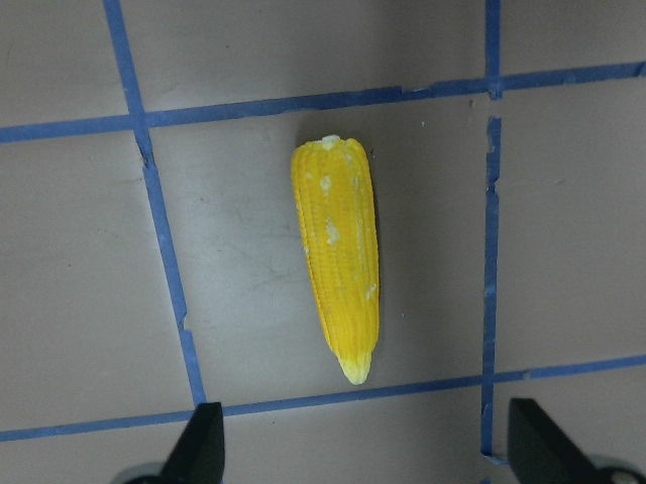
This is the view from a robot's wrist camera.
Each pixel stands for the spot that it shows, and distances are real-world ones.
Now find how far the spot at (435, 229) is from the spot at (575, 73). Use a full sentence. distance from the spot at (575, 73) to the spot at (435, 229) is roughly 5.5 inches
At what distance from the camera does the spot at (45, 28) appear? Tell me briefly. The spot at (45, 28) is at a depth of 11.2 inches.
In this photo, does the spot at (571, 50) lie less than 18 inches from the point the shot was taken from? yes
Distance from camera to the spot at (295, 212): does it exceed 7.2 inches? yes
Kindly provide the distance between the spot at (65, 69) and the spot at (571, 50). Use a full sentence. Measured point to point, the spot at (65, 69) and the spot at (571, 50) are 12.9 inches apart.
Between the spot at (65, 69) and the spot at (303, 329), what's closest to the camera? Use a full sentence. Comparing the spot at (65, 69) with the spot at (303, 329), the nearer to the camera is the spot at (65, 69).
